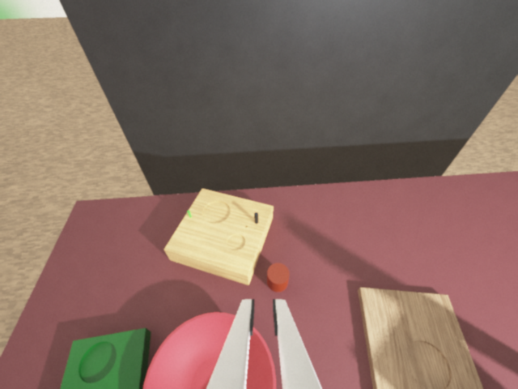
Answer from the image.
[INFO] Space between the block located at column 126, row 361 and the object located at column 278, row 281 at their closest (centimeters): 17.5cm
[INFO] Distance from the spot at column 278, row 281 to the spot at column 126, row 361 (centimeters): 21.4cm
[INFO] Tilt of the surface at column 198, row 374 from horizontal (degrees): 0 degrees
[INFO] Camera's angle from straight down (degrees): 41 degrees
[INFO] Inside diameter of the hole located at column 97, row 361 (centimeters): 4.3cm
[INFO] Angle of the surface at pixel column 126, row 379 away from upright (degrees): 90 degrees
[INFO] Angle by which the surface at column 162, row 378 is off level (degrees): 55 degrees
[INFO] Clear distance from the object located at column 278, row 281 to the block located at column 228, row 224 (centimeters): 2.5cm
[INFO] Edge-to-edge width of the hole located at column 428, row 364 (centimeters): 5.2cm
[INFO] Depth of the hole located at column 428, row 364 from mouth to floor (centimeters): 0.5cm
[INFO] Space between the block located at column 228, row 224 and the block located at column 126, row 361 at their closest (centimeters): 10.3cm
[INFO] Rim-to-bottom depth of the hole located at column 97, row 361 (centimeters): 0.5cm
